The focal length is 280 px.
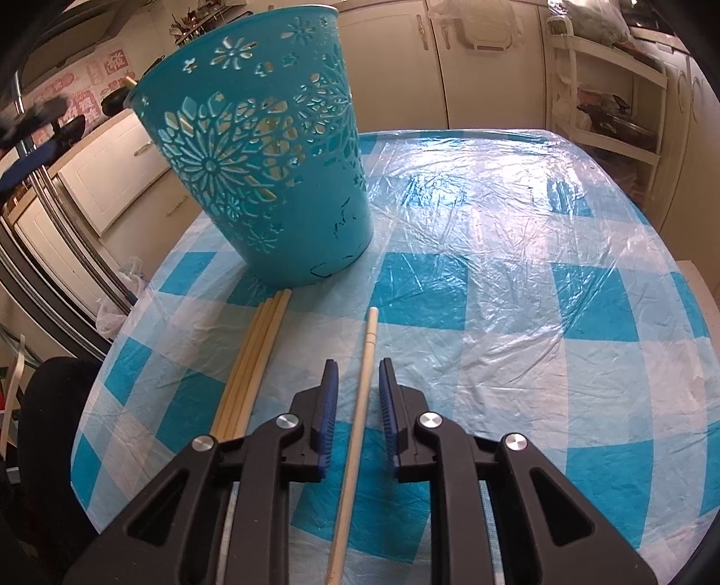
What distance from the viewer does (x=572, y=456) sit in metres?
0.077

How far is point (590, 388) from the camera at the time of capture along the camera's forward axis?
9.2cm

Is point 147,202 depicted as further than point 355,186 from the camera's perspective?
Yes

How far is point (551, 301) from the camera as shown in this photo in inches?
5.02

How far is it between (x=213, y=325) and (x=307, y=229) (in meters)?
0.101

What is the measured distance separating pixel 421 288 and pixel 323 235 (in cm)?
6.4

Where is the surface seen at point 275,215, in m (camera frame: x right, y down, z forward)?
(-0.044, -0.044, 0.135)

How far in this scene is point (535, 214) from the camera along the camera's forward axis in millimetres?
173

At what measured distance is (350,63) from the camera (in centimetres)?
71.4

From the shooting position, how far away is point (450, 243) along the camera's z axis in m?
0.175

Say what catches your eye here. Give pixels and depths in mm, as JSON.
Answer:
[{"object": "cloth", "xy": [495, 270], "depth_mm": 152}, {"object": "lone chopstick", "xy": [360, 405], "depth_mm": 121}]

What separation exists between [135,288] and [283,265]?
723 millimetres

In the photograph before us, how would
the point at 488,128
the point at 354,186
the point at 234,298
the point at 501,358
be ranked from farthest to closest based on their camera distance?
the point at 488,128 → the point at 234,298 → the point at 354,186 → the point at 501,358

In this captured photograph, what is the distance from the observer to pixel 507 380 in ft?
0.362

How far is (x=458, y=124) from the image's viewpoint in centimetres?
80.2

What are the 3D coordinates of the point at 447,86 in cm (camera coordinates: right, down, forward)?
(29.7, -72.7, 69.3)

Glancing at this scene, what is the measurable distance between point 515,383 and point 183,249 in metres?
0.327

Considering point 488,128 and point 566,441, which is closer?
point 566,441
